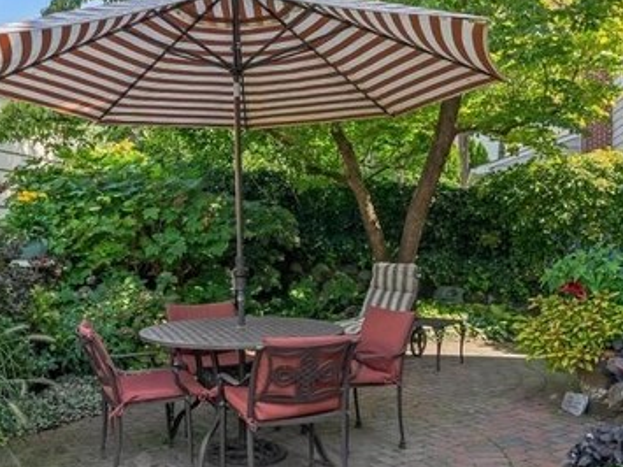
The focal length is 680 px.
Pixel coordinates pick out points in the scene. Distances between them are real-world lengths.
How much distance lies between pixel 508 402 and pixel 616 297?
1238 mm

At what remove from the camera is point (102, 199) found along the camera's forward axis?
7.72 meters

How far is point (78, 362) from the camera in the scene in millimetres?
6135

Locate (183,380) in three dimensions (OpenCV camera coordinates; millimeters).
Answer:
(-820, 937, 4280)

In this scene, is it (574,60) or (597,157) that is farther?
(597,157)

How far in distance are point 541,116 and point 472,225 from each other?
102 inches

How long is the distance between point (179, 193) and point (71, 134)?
2080 mm

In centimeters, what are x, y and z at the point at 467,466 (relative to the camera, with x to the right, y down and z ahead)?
(94, 141, 421)

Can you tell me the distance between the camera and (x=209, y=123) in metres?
6.02

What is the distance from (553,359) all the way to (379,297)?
1624 millimetres

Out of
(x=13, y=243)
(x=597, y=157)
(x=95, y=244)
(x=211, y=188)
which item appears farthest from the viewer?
(x=597, y=157)

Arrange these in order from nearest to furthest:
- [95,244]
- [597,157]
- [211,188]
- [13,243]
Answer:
[13,243] < [95,244] < [211,188] < [597,157]

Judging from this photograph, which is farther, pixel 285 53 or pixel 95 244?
pixel 95 244

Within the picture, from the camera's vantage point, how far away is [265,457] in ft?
14.0

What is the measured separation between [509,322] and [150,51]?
5972mm

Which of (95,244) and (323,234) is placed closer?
(95,244)

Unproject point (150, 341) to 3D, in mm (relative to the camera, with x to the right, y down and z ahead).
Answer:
(-998, 667, 4123)

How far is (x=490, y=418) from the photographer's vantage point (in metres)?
5.28

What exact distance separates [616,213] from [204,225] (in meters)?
6.14

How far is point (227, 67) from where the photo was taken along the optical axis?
468 cm

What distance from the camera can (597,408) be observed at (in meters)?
5.56

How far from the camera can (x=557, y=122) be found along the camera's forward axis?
848 cm

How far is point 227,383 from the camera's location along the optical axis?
4.01 metres
